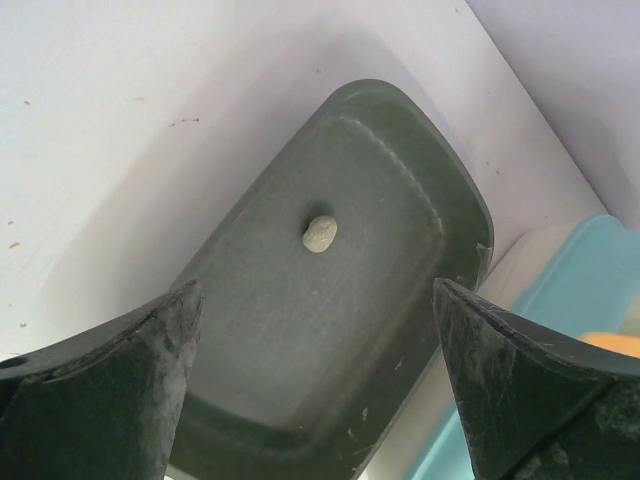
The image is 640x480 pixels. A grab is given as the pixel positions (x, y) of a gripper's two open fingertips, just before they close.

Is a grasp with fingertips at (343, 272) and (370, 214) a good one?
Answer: No

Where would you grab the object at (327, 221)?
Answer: [[295, 220], [334, 244]]

